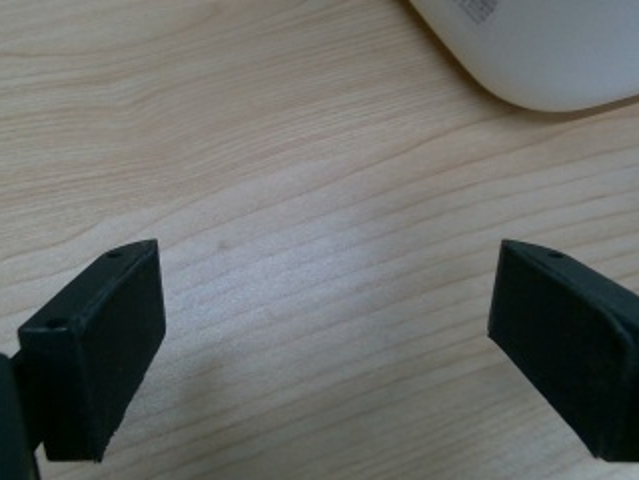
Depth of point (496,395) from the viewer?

Roughly 117 millimeters

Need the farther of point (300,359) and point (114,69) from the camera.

Point (114,69)

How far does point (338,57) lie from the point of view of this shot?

Roughly 174 millimeters

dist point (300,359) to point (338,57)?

Roughly 120 millimeters

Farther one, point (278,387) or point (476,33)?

Point (476,33)

